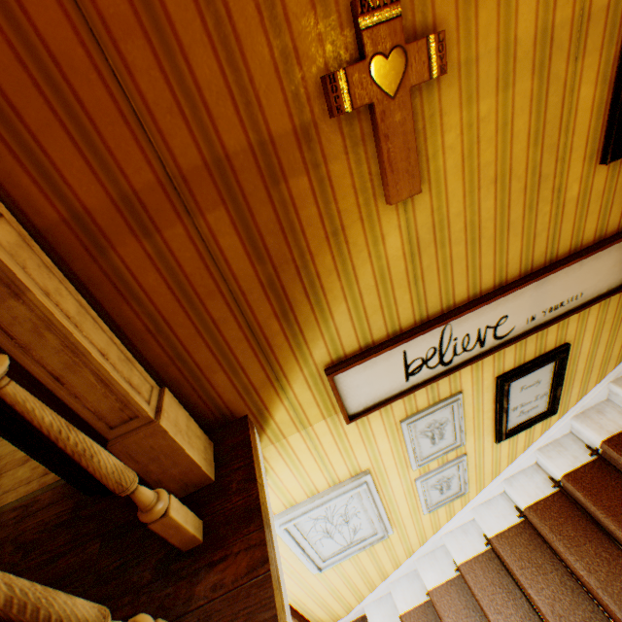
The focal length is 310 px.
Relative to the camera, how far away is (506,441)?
255cm

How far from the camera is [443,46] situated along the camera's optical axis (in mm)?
1037

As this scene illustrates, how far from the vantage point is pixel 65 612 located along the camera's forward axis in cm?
61

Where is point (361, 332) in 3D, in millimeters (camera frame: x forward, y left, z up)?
(1566, -252, -110)

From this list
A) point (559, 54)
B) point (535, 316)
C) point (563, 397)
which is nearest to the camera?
point (559, 54)

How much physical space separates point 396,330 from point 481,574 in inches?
105

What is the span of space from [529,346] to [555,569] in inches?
75.6

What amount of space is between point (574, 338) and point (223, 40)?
260 cm

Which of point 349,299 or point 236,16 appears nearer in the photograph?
point 236,16

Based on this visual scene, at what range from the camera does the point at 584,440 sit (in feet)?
8.75

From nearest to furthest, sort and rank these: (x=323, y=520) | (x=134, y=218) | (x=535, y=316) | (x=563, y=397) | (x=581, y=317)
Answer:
(x=134, y=218), (x=535, y=316), (x=581, y=317), (x=323, y=520), (x=563, y=397)

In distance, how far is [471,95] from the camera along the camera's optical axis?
1179mm

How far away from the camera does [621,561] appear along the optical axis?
7.28 ft

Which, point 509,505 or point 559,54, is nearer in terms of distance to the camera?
point 559,54

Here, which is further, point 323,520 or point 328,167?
point 323,520

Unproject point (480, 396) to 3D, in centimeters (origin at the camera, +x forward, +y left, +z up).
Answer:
(213, -116, -58)

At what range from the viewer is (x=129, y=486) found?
94 centimetres

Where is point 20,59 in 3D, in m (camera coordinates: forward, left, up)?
(0.81, 0.75, 0.65)

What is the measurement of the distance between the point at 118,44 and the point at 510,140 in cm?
144

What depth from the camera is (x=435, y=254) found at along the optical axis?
4.83ft

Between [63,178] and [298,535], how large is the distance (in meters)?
2.49

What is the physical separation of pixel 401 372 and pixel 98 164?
1617 millimetres

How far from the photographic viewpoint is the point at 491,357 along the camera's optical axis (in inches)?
77.4
